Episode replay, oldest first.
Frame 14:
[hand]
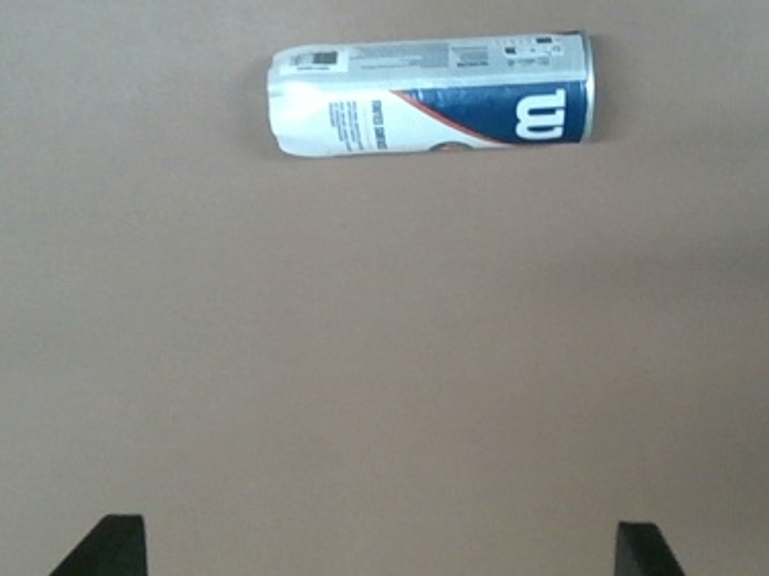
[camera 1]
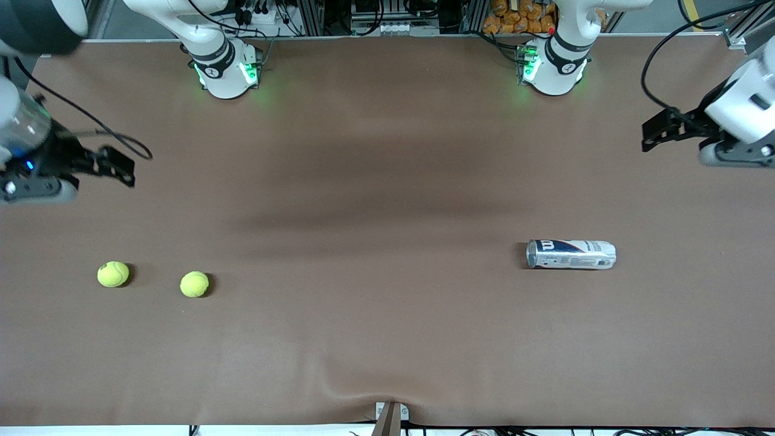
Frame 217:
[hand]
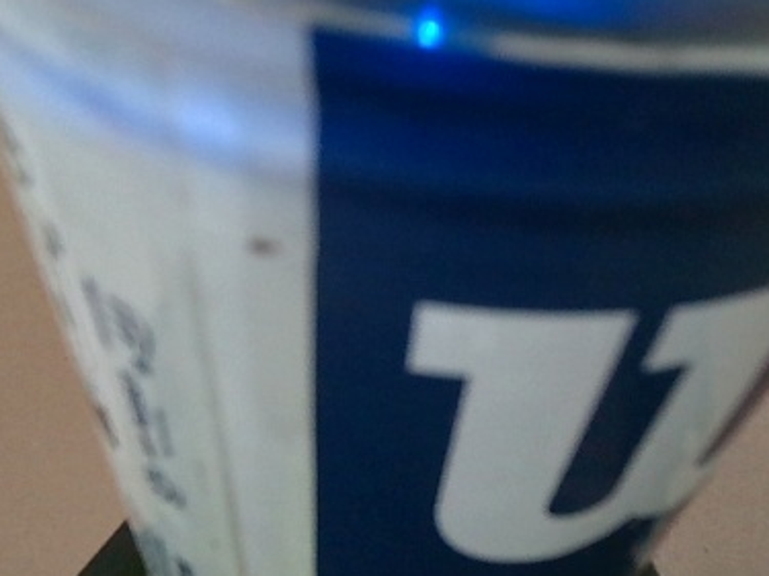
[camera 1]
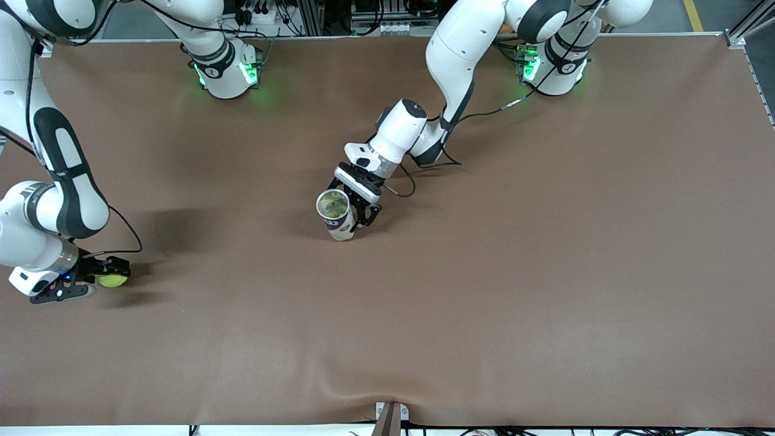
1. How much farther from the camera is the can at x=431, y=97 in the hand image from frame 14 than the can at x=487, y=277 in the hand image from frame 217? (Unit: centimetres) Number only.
45.5
